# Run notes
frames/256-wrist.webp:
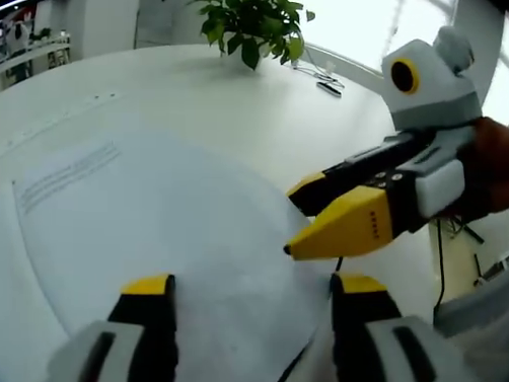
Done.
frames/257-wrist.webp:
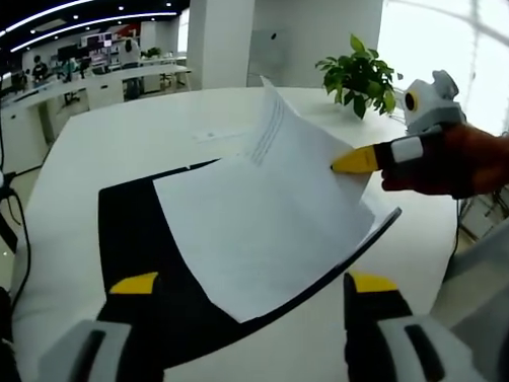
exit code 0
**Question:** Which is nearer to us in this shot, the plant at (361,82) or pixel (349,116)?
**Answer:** the plant at (361,82)

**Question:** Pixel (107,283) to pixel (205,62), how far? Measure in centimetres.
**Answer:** 284.3 cm

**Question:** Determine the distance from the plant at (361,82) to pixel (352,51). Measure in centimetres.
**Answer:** 194.9 cm

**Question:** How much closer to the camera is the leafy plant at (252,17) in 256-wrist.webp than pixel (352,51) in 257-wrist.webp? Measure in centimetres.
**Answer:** 152.8 cm

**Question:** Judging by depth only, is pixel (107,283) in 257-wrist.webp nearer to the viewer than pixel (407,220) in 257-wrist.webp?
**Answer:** yes

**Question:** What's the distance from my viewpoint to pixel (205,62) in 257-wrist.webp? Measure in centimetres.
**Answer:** 236.6 cm

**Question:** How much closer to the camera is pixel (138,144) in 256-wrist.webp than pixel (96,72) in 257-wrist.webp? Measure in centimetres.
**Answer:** 202.6 cm

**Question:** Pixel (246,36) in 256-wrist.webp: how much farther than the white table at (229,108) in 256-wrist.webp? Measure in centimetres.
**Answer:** 14.9 cm

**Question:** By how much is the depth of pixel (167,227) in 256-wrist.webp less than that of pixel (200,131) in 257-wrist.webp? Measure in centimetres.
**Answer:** 40.9 cm

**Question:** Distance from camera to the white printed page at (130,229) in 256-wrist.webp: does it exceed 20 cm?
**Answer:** no

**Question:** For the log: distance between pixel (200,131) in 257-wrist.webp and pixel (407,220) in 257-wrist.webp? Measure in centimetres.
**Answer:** 54.9 cm

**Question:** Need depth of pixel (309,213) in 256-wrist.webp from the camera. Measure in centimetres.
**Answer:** 17.4 cm

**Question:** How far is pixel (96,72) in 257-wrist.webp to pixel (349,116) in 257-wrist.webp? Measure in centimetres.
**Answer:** 350.6 cm

